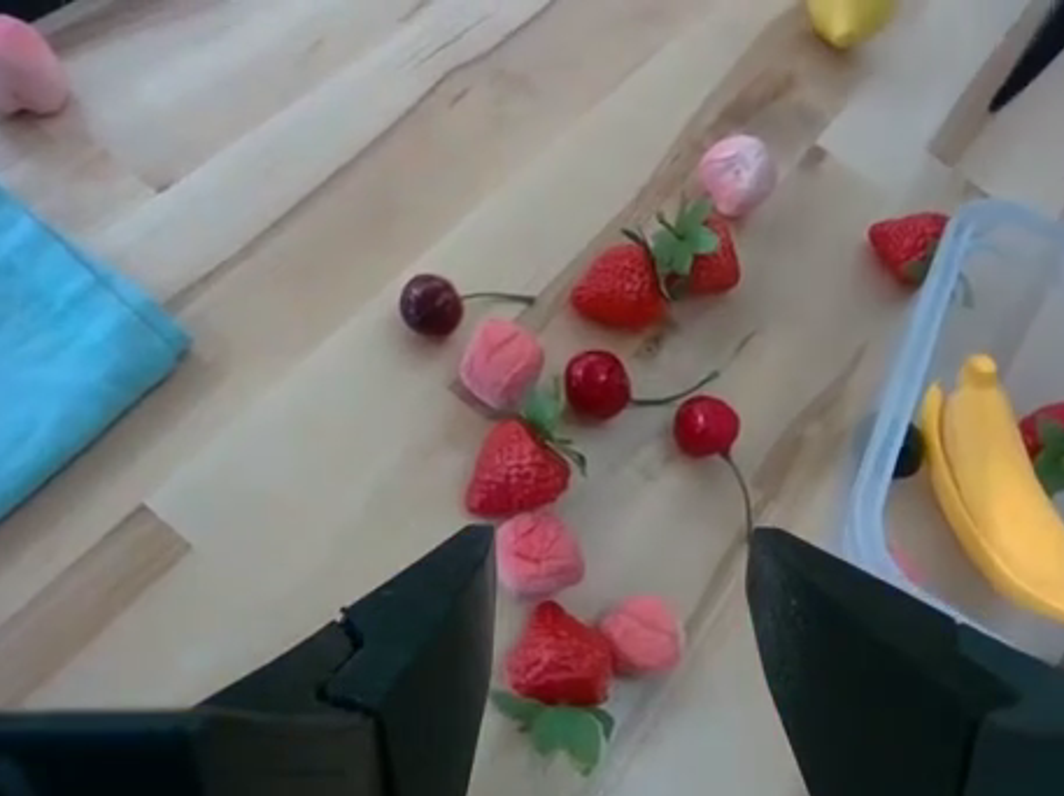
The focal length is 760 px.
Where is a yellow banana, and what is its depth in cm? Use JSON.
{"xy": [999, 494], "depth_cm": 26.4}
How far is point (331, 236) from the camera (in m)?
0.29
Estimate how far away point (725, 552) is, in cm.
27.5
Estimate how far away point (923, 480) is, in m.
0.30
